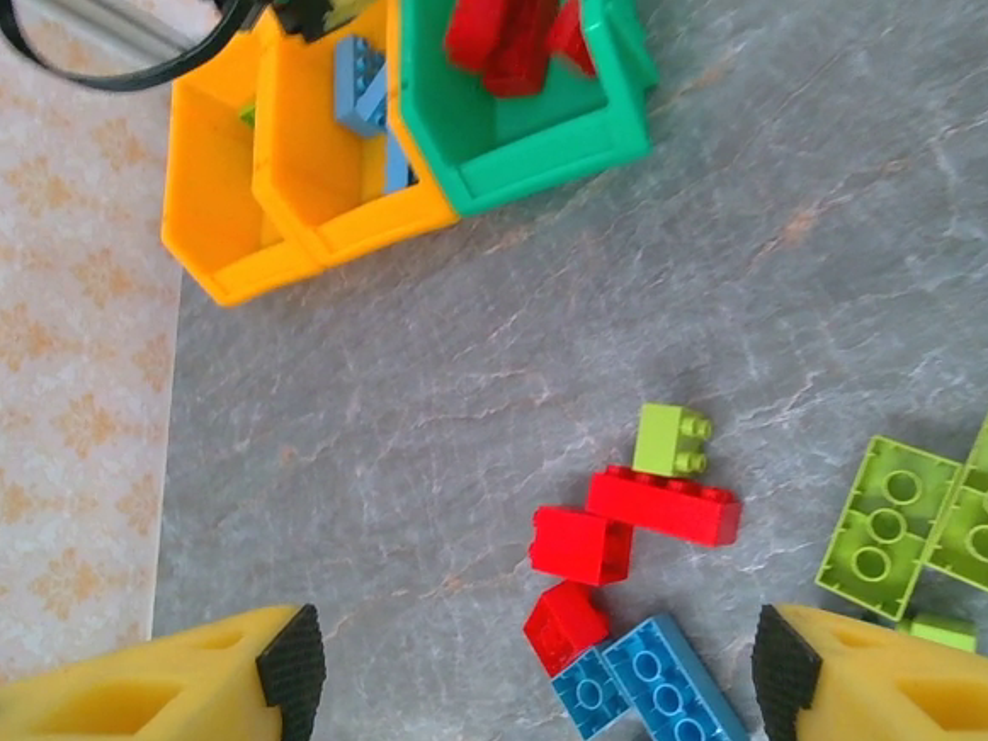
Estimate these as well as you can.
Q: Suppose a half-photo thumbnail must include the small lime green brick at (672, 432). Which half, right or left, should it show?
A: Right
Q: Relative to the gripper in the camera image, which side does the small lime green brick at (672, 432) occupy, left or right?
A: Right
